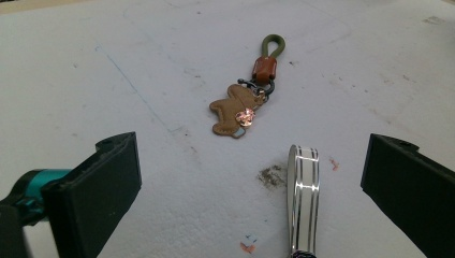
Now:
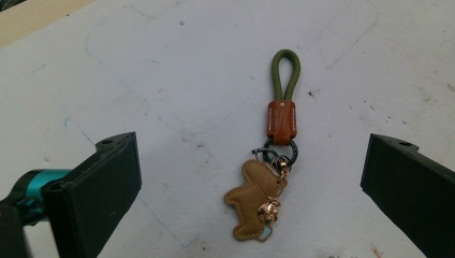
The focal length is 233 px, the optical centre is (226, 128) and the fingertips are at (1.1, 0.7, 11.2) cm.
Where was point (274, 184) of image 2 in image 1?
[252, 101]
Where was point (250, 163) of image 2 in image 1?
[235, 86]
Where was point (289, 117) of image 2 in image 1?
[270, 66]
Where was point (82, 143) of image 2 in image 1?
[105, 61]
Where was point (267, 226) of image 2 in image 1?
[242, 127]
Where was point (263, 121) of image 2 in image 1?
[250, 70]
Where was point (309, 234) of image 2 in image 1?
[277, 141]
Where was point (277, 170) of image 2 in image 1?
[256, 94]
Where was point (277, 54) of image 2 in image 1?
[268, 36]
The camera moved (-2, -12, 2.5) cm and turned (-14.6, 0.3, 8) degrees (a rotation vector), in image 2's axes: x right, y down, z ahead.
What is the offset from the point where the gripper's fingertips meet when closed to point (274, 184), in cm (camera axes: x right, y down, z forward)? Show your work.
Match in image 1: (252, 101)
Lens distortion: small
With the camera's turn undone = (252, 101) rotated by (14.6, -0.3, -8) degrees = (244, 34)
Disparity in y = 34 - 184 = -150 px
Pixels from centre = 34 - 128 = -94 px
Depth = (focal length * move down - pixels from centre * move ahead) / disparity = (233 * (-12) - (-94) * 2.5) / (-150) = (-2796 - (-235)) / (-150) = -2561 / (-150) = 17.1 cm
Right of the camera = (x - centre x) * depth / focal length = (274 - 226) * 17.1 / 233 = 3.5 cm
Down from the camera = (y - centre y) * depth / focal length = (184 - 128) * 17.1 / 233 = 4.1 cm
From the fingertips = (right, down, depth) - fingertips = (3.5, 4.1, 17.1) - (1.1, 0.7, 11.2) = (2.4, 3.4, 5.9) cm
If I closed now, would that point be between the fingertips? no
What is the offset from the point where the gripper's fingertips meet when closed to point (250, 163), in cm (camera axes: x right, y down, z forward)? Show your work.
Match in image 1: (235, 86)
Lens distortion: small
With the camera's turn undone = (235, 86) rotated by (14.6, -0.3, -8) degrees = (224, 20)
Disparity in y = 20 - 163 = -143 px
Pixels from centre = 20 - 128 = -108 px
Depth = (focal length * move down - pixels from centre * move ahead) / disparity = (233 * (-12) - (-108) * 2.5) / (-143) = (-2796 - (-270)) / (-143) = -2526 / (-143) = 17.7 cm
Right of the camera = (x - centre x) * depth / focal length = (250 - 226) * 17.7 / 233 = 1.8 cm
Down from the camera = (y - centre y) * depth / focal length = (163 - 128) * 17.7 / 233 = 2.7 cm
From the fingertips = (right, down, depth) - fingertips = (1.8, 2.7, 17.7) - (1.1, 0.7, 11.2) = (0.7, 2.0, 6.5) cm
If I closed now, would that point be between the fingertips? no
